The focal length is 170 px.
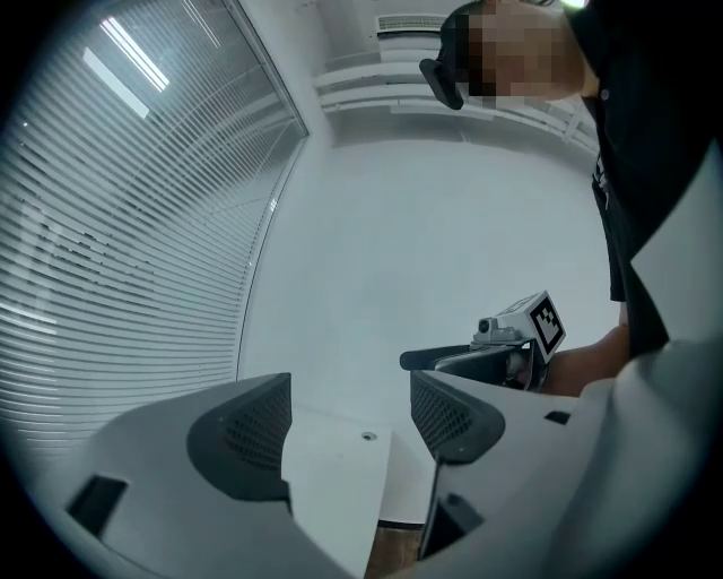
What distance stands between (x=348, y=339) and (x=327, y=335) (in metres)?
0.114

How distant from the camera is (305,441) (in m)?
0.568

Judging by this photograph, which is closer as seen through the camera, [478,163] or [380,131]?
[478,163]

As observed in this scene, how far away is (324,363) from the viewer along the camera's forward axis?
0.805 m

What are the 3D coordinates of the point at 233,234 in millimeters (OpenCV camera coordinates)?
(-502, -218, 566)

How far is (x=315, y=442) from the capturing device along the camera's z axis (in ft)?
1.833

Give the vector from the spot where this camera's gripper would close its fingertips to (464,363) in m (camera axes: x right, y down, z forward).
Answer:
(0.080, 0.009, 0.014)

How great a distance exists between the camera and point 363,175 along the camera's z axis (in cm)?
106.6

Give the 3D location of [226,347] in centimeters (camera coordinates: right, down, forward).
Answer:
(-52.5, 22.8, 55.0)

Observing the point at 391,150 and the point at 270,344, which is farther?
the point at 391,150

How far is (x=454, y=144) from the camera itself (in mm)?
995

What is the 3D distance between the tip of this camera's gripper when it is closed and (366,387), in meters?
0.751

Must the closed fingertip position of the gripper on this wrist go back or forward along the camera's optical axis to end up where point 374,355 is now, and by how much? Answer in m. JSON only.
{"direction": "forward", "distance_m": 0.661}

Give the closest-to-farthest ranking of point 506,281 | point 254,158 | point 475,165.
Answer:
point 254,158, point 506,281, point 475,165

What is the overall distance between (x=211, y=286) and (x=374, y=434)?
934mm

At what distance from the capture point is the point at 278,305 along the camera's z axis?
0.862 meters

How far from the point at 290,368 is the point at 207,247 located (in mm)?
695

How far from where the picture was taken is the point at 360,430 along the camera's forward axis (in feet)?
2.250

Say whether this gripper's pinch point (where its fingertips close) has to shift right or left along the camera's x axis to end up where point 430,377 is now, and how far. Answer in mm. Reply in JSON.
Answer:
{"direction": "right", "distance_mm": 26}

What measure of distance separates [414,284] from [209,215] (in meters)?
0.899

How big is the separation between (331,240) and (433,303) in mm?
659

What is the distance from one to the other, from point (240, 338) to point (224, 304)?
0.166 metres

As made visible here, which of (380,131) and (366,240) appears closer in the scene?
(366,240)

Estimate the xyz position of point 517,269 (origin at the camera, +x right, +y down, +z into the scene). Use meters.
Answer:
(0.842, -0.107, 0.716)

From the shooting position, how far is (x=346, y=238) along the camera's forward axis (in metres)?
0.955

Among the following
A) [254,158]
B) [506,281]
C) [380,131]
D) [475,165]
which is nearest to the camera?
[254,158]

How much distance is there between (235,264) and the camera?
0.595 m
